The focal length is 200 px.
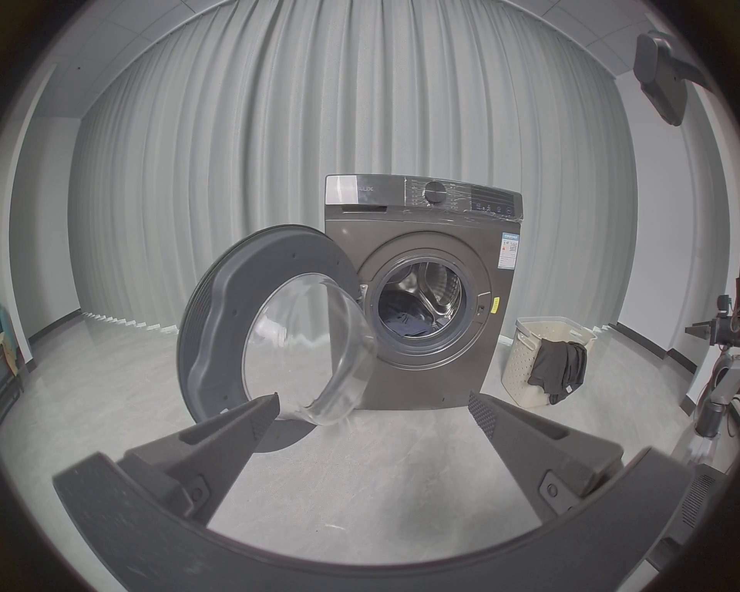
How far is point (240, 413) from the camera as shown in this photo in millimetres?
67

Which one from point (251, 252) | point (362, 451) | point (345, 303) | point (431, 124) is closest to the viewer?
point (251, 252)

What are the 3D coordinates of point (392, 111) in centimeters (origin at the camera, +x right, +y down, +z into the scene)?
(12.5, -100.8, 85.3)

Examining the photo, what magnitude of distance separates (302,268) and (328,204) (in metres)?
0.253

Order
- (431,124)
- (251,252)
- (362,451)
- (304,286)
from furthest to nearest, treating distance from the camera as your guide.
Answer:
1. (431,124)
2. (362,451)
3. (304,286)
4. (251,252)

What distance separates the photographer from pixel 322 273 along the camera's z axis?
382 millimetres

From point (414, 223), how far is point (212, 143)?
1.282 meters

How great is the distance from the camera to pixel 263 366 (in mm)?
267

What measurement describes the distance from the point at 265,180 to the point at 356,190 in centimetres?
75.2

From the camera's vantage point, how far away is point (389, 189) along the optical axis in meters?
0.484

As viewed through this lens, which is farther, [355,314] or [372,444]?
[372,444]

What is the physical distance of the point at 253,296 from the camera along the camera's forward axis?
250mm

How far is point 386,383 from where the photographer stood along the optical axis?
0.684 m

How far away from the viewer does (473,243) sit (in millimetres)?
525

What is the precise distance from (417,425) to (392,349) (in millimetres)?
344

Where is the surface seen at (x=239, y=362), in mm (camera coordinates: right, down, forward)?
(-180, 94, 237)

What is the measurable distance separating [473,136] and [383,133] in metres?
0.520

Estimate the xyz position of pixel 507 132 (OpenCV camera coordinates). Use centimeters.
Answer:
(81.9, -96.7, 82.1)

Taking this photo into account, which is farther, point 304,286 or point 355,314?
point 355,314

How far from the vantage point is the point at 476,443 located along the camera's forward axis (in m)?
0.569

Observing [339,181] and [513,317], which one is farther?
[513,317]

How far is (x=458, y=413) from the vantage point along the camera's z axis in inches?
28.19

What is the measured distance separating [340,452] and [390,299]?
25.60 inches
